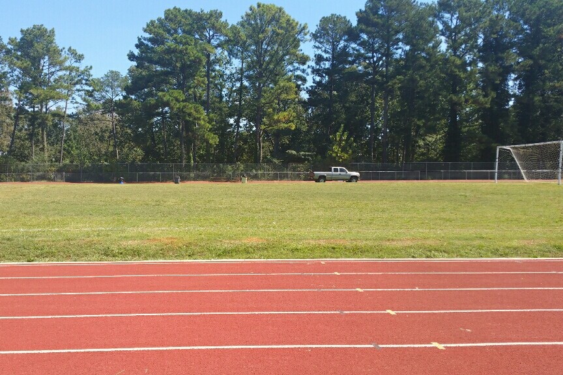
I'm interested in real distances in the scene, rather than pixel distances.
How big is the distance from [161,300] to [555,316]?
564 cm

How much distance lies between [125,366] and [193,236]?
8.06m

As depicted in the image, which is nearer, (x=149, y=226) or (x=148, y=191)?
(x=149, y=226)

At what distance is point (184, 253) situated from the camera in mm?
11219

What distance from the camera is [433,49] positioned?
61938 millimetres

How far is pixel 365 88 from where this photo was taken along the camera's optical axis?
72.4 m

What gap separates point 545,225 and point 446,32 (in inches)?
2166

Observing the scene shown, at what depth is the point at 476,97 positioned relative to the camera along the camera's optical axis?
60188 millimetres

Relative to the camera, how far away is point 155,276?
906 cm

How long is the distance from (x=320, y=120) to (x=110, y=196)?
148 ft

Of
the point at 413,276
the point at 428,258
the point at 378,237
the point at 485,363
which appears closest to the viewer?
the point at 485,363

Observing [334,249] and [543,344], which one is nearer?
[543,344]

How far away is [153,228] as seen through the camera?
575 inches

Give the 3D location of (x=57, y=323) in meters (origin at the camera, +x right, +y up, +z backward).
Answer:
(-2.92, -1.78, -6.27)

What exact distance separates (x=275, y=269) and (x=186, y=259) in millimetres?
2286

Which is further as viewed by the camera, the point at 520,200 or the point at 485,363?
the point at 520,200

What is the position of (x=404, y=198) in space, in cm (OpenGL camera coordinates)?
(658, -61, -2567)

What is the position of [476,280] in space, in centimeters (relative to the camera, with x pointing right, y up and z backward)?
(351, -169, -870)

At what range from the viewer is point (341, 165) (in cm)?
6134

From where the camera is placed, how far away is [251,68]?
219 ft

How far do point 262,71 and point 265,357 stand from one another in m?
64.5

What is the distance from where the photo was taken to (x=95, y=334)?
5.86m

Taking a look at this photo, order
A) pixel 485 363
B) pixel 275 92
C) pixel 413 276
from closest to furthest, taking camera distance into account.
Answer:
1. pixel 485 363
2. pixel 413 276
3. pixel 275 92
